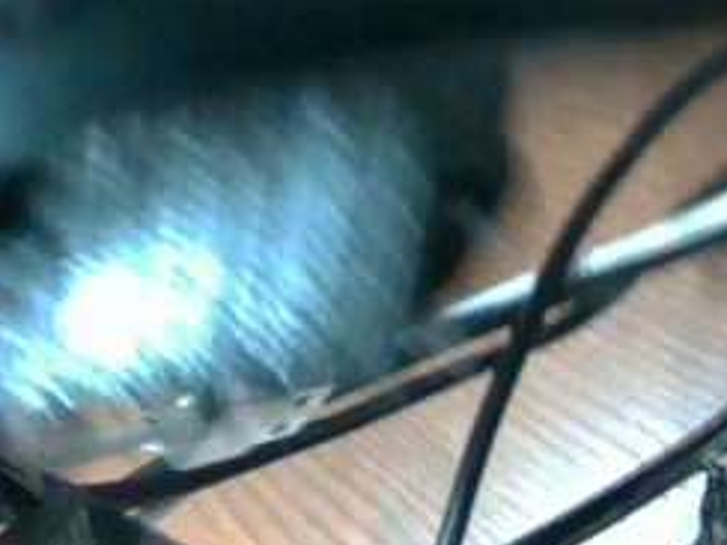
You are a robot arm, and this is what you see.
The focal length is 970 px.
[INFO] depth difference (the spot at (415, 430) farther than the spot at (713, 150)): 4.7 centimeters
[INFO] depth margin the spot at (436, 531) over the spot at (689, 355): 4.0 centimeters
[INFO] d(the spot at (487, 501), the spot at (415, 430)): 2.7 centimeters
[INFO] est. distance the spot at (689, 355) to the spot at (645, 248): 2.6 centimeters
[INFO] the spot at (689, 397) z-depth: 21.0 centimeters
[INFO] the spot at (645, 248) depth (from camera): 21.9 centimeters
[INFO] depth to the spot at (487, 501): 24.2 centimeters
